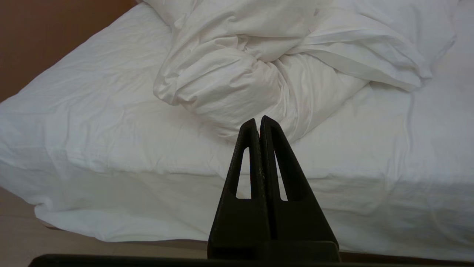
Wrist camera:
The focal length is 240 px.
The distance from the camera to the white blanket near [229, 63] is 0.360 m.
